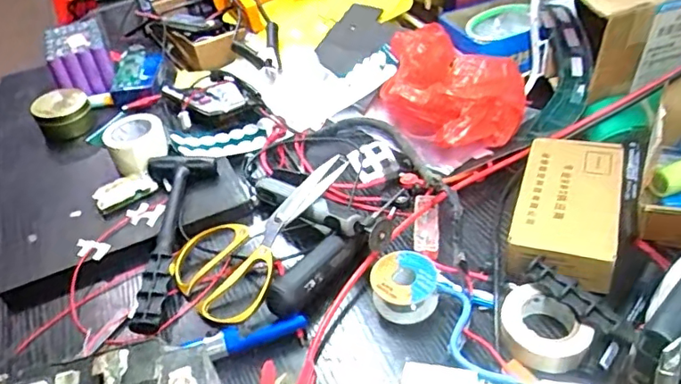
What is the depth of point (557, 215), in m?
0.466
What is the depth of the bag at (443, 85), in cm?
60.5
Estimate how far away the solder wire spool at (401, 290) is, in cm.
45.8
